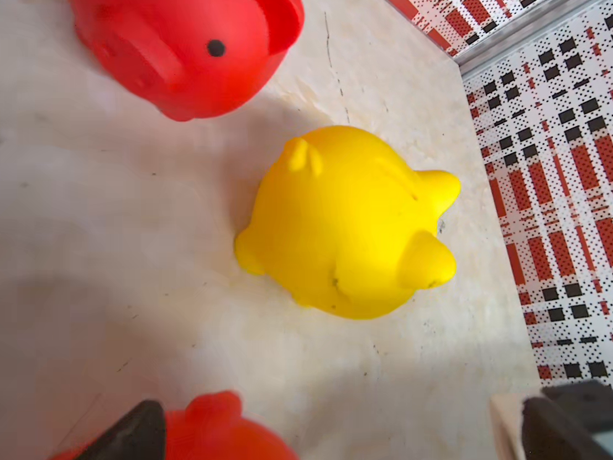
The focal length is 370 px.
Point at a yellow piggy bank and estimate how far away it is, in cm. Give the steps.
Pixel: (344, 219)
Endpoints: (261, 181), (451, 277)
Size in pixels = √((451 − 261)² + (277 − 181)²) = 213 px
Actual size ≈ 11.5 cm
Depth = focal length × actual size / size in pixels = 370 × 11.5 / 213 = 20.0 cm
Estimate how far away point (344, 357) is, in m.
0.27
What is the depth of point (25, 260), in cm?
15.7
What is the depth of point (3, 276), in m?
0.15
